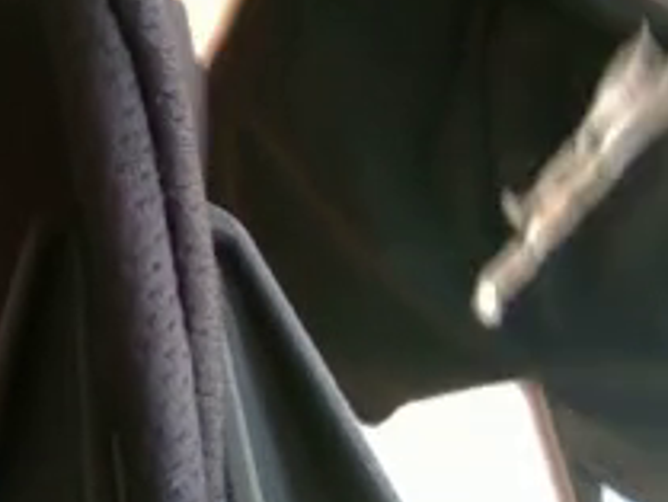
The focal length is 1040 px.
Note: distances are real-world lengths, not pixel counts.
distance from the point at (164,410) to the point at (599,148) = 43.2 cm.
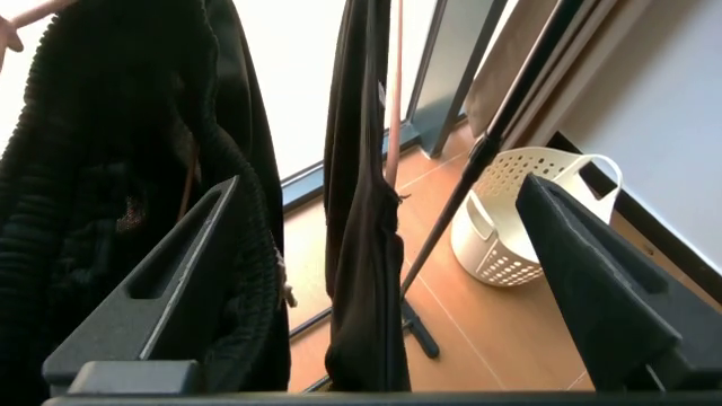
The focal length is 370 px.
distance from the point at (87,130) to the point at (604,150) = 150.2 cm.
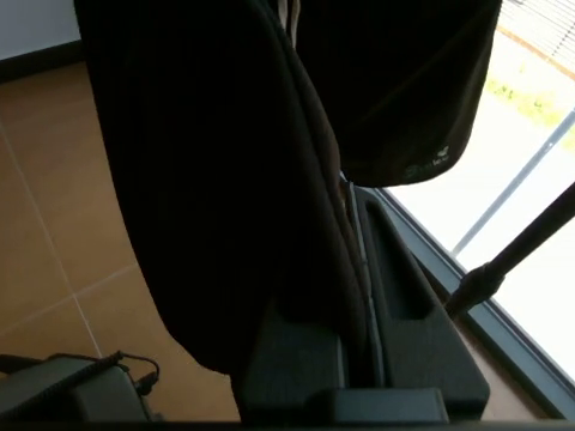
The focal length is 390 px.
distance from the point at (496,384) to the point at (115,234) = 128.8 cm.
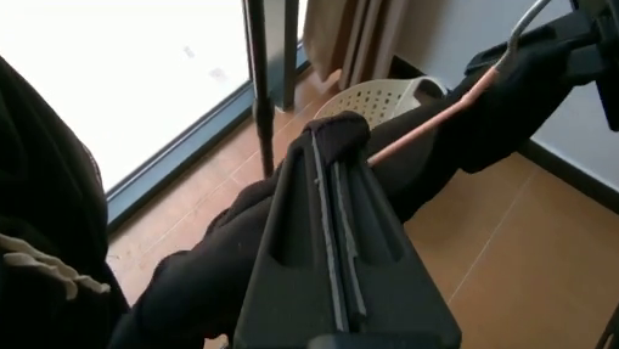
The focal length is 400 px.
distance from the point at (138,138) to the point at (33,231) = 100.9 cm.
